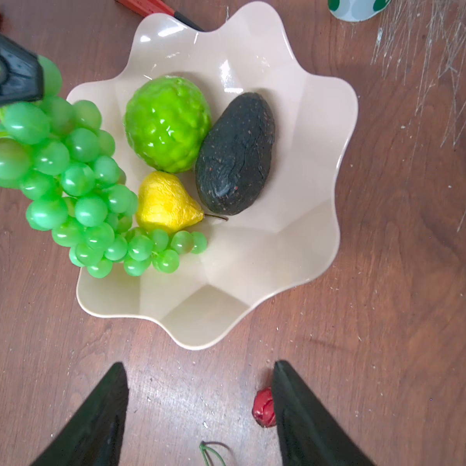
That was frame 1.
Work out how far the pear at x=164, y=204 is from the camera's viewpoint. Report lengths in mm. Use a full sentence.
The distance between the camera and the pear at x=164, y=204 comes out to 215 millimeters.
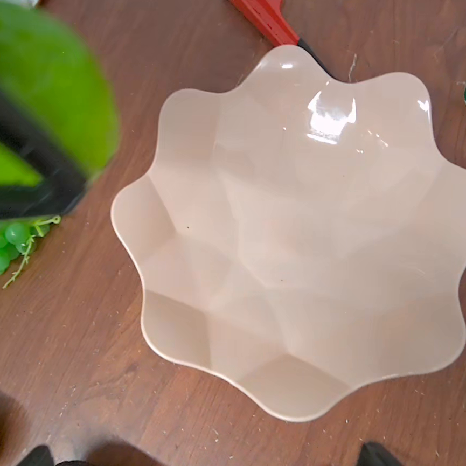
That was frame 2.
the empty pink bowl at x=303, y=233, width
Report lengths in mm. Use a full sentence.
The real width of the empty pink bowl at x=303, y=233 is roughly 238 millimeters.
